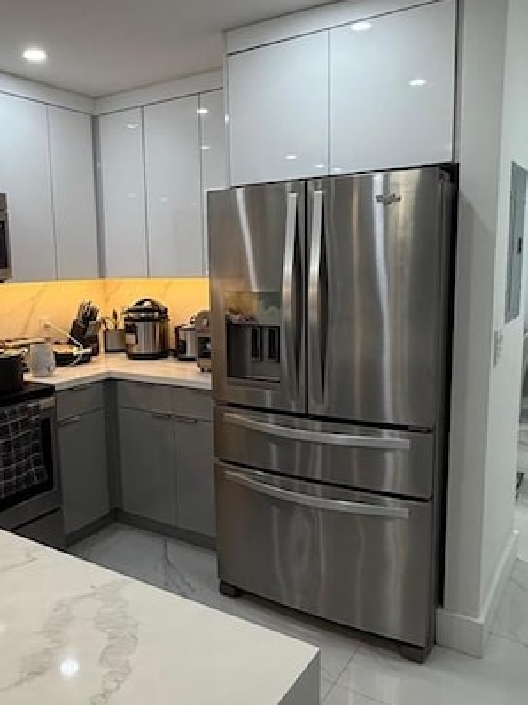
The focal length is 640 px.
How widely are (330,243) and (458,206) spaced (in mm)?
466

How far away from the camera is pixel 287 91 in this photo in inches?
104

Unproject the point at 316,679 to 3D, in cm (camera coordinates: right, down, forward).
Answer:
(7, 49, 98)

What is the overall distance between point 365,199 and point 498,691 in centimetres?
180

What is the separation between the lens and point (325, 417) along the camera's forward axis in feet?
8.33

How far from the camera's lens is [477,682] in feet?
7.92

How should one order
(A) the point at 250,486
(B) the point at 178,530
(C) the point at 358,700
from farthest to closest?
(B) the point at 178,530, (A) the point at 250,486, (C) the point at 358,700

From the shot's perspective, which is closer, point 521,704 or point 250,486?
point 521,704

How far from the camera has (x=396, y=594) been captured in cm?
250

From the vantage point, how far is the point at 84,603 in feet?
3.47

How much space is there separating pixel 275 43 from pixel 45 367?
190cm

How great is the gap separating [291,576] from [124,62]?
8.26 ft

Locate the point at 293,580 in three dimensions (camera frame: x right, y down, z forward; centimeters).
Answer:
(10, 95, 270)

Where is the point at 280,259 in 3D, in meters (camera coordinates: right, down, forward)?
(0.05, -0.36, 2.53)

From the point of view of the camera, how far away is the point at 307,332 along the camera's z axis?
8.18 ft

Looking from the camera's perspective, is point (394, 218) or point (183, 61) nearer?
point (394, 218)

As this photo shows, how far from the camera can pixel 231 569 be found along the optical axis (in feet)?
9.43

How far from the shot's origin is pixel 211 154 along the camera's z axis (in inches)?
131

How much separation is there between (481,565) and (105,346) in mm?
2502

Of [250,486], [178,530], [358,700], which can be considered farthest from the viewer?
[178,530]

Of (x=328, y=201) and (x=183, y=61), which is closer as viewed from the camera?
(x=328, y=201)

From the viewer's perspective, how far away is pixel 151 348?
3.73 metres

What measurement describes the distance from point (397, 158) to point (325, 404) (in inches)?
37.9
